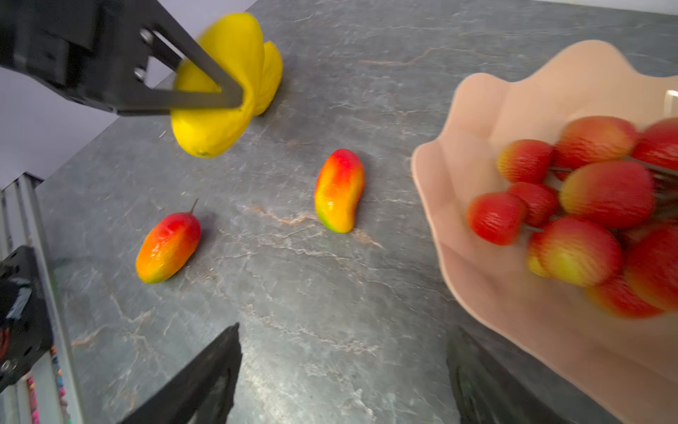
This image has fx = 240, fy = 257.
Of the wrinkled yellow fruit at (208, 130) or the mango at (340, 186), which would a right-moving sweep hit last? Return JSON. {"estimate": "the mango"}
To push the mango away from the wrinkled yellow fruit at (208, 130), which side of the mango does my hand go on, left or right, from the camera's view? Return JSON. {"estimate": "left"}
